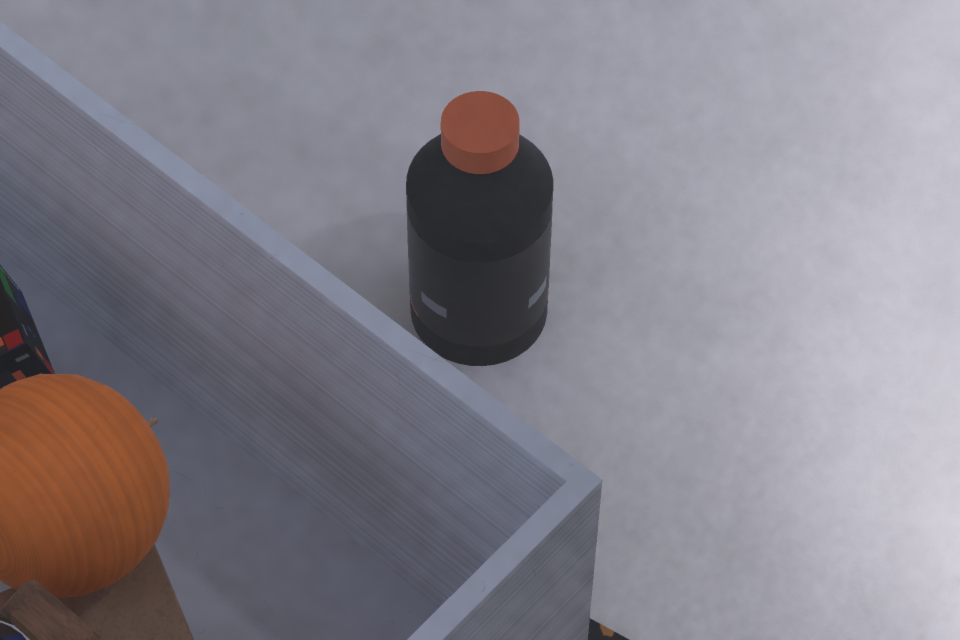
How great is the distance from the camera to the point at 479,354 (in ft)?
3.31

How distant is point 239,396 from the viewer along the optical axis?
950mm

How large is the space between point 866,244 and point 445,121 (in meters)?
0.22

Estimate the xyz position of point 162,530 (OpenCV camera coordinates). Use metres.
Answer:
(-0.126, 0.083, 0.967)

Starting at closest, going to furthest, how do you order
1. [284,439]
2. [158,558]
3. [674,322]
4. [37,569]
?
1. [37,569]
2. [158,558]
3. [284,439]
4. [674,322]

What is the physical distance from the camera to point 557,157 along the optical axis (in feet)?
3.53

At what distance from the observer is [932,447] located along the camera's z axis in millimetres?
995

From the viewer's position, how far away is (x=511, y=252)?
0.95 metres

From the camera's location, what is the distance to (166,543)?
37.93 inches

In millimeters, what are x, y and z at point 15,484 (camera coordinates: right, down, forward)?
(-153, 54, 807)

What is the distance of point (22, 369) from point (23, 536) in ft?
0.44

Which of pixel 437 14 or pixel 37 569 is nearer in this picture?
pixel 37 569

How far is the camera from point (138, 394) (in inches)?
39.43

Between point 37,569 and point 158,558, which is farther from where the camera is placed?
point 158,558

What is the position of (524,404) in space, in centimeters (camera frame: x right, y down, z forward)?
(1.8, 3.5, 100.5)

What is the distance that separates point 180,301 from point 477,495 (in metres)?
0.15

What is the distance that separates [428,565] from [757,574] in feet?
0.44

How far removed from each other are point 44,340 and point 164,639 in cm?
20.5

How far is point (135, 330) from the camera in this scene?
98.5 centimetres

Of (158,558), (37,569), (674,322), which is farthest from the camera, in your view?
(674,322)

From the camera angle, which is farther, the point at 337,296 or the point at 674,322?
the point at 674,322

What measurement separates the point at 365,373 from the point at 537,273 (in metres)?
0.15

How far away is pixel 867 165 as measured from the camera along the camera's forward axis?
3.525 feet
